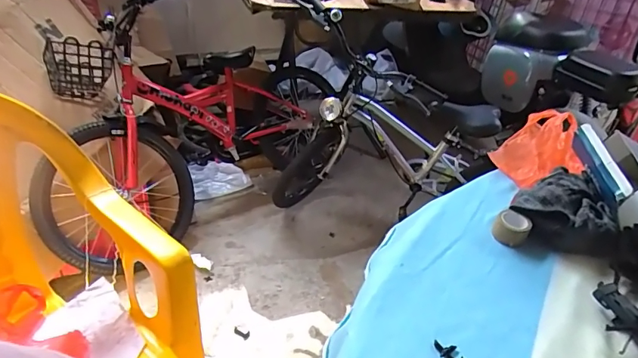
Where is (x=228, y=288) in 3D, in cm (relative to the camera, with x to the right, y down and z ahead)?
(-30.3, 36.9, 147.3)

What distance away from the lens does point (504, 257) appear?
1.622ft

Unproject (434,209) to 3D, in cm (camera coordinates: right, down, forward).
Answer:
(14.7, 3.9, 56.2)

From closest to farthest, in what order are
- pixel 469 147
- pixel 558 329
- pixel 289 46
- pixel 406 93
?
pixel 558 329
pixel 406 93
pixel 469 147
pixel 289 46

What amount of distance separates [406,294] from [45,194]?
1.28 metres

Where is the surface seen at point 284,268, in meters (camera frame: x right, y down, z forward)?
(-0.124, 0.324, 1.589)

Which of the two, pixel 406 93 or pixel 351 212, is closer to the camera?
pixel 406 93

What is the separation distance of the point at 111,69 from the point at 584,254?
1.47 m

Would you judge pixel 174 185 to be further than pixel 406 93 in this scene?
Yes

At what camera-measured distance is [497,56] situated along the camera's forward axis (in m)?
2.04

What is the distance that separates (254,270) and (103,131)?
27.50 inches

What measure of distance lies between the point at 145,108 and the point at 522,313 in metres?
1.55

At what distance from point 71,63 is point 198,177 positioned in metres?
0.72

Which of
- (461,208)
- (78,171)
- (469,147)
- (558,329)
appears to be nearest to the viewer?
(558,329)

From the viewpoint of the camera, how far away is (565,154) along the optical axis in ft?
2.08

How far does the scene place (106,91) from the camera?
1536mm

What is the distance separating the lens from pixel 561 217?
1.595 ft

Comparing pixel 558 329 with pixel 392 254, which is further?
pixel 392 254

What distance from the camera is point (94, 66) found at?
4.797 feet

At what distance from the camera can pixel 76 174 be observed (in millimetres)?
868

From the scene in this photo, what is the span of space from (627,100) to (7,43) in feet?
7.26

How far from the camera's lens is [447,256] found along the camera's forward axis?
48.8cm

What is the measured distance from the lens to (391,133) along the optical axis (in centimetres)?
166.2
